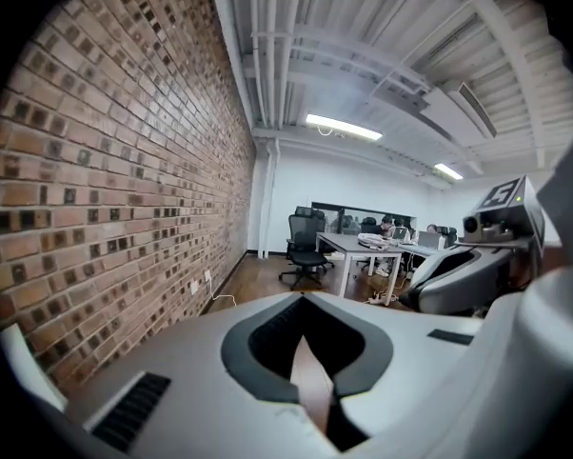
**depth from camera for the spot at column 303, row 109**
Roughly 2.067 m

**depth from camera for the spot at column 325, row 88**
Roughly 1.269 m

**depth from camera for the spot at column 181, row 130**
Roughly 0.639 m

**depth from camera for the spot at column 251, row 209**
Roughly 3.042 m

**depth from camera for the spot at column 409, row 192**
Roughly 3.206 m

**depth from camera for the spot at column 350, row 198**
Roughly 3.166 m

